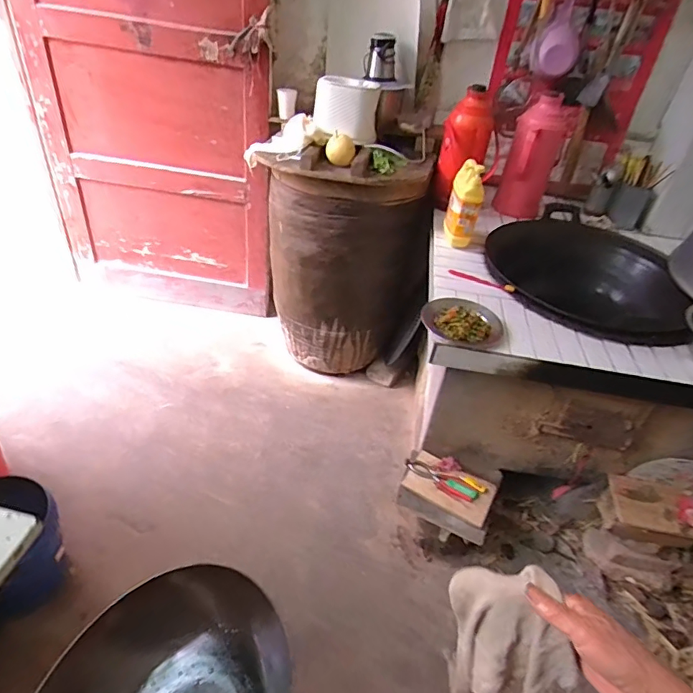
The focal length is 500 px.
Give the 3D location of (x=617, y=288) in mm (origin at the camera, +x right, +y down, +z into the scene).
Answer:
(827, -178, 1512)

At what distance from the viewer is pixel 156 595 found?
1.667ft

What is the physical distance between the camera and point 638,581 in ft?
4.58

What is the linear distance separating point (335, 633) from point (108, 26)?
1.83 m

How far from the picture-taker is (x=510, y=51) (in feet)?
4.76

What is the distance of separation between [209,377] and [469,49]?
133.4 centimetres

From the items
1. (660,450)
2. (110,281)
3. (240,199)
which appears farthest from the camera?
(110,281)

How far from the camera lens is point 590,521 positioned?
1.53 meters

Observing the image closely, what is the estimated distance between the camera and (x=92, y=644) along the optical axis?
48.9 centimetres

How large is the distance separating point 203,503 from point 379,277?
90.7 centimetres

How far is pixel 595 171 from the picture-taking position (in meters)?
1.62

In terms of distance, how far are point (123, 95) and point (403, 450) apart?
1493 millimetres

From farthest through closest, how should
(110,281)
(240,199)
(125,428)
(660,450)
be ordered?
(110,281), (240,199), (125,428), (660,450)

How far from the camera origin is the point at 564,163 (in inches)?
63.99

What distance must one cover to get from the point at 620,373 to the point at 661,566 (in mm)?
694

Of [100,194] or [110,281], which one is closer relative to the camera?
[100,194]

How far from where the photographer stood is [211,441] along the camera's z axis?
5.279 ft

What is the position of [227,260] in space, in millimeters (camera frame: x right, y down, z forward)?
(-472, -344, 1969)

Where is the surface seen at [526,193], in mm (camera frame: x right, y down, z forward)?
(563, -480, 1552)

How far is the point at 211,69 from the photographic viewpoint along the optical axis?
1542 millimetres

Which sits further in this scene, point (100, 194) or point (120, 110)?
point (100, 194)

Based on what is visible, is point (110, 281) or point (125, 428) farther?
point (110, 281)

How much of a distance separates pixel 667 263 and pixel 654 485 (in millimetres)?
651
